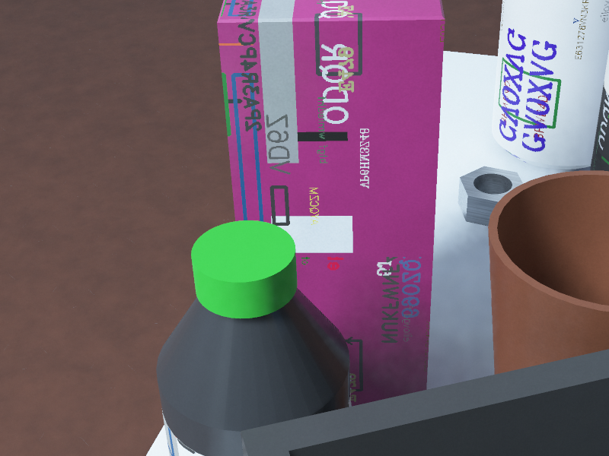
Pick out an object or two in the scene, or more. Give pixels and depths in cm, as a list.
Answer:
- box [344, 163]: 32.5 cm

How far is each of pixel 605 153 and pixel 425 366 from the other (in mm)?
122

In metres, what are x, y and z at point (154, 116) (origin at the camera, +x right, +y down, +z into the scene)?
(-0.336, -0.249, 2.196)

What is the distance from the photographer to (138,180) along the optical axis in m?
1.978

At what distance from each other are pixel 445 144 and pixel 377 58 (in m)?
0.305

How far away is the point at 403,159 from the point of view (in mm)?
323

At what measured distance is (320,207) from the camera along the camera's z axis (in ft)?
1.100

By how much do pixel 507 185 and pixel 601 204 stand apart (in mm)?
178

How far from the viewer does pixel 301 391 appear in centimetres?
28.6

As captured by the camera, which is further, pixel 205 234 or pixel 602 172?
pixel 602 172

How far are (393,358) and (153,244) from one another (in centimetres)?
145.6

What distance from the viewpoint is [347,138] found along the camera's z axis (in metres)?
0.319

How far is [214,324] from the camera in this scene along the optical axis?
283mm

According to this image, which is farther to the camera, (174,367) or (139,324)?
(139,324)

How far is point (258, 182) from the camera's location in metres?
0.331

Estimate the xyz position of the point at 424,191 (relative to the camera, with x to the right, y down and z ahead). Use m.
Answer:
(0.040, -0.012, 0.330)

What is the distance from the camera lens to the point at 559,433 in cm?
27.1
